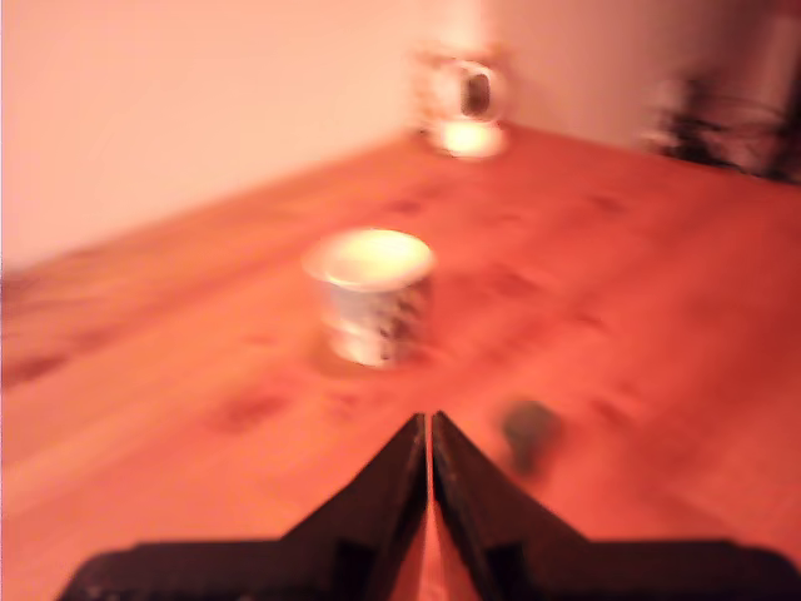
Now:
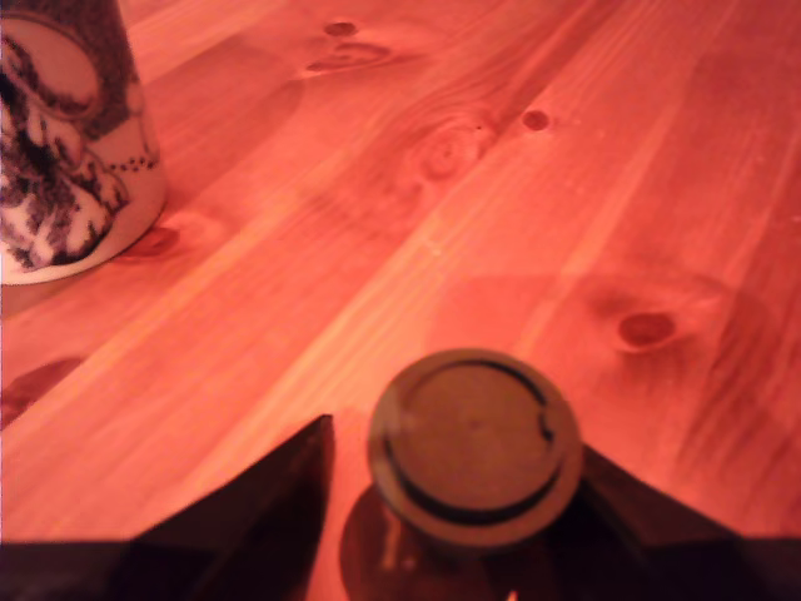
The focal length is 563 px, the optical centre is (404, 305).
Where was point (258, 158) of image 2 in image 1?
[466, 330]
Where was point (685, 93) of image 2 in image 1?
[681, 320]
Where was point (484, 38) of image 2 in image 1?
[583, 281]
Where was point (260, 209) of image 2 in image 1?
[465, 351]
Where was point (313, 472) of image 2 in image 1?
on the gripper
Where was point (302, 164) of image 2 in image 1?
[484, 334]
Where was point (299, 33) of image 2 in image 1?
[491, 272]
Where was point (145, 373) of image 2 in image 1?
[421, 403]
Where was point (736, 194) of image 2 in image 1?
[684, 371]
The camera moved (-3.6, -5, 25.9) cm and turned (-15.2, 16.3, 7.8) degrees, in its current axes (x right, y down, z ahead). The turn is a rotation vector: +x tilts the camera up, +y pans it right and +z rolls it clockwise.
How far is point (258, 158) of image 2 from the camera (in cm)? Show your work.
Match in image 1: (466, 330)
Lens distortion: small
With the camera's turn undone = (466, 330) rotated by (15.2, -16.3, -7.8) degrees = (296, 180)
Shift in x = 296 - 258 = 38 px
Pixels from centre = 296 - 404 = -108 px
Depth = (focal length * move right - pixels from centre * move ahead) / shift = (563 * (-3.6) - (-108) * 25.9) / 38 = (-2026.8 - (-2797.2)) / 38 = 770.4 / 38 = 20.3 cm
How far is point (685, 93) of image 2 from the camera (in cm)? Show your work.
Match in image 1: (681, 320)
Lens distortion: small
With the camera's turn undone = (681, 320) rotated by (15.2, -16.3, -7.8) degrees = (498, 147)
Shift in x = 498 - 685 = -187 px
Pixels from centre = 498 - 404 = 94 px
Depth = (focal length * move right - pixels from centre * move ahead) / shift = (563 * (-3.6) - 94 * 25.9) / (-187) = (-2026.8 - 2434.6) / (-187) = -4461.4 / (-187) = 23.9 cm
